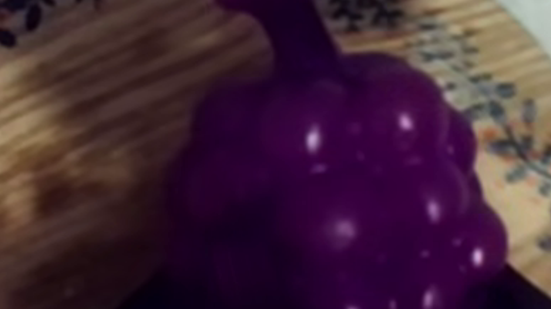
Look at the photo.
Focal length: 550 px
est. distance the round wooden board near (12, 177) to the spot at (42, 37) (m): 0.044
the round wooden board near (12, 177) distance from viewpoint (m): 0.158
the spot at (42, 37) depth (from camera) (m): 0.150
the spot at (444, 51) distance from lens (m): 0.154
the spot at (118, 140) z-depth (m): 0.158
